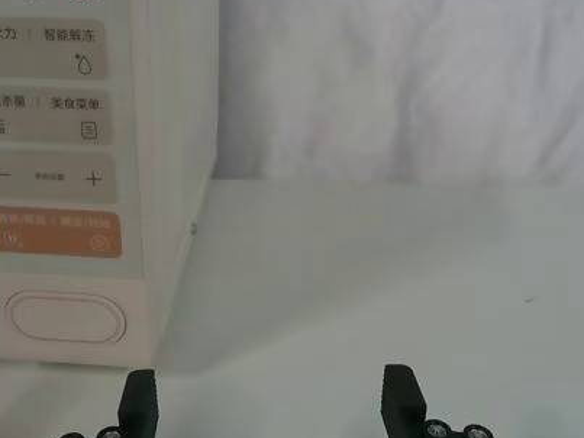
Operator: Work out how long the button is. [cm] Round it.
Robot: 6 cm, roughly.
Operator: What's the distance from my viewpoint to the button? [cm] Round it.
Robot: It's roughly 27 cm from the lens.
